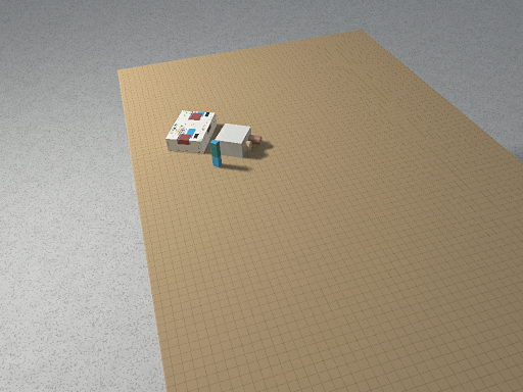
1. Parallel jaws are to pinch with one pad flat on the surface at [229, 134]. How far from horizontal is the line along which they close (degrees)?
90 deg
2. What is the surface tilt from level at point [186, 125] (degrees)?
0 deg
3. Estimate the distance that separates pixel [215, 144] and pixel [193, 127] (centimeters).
11cm
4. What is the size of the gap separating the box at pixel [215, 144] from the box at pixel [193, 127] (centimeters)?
4cm
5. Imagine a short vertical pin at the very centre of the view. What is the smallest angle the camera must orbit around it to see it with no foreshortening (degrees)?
41 deg
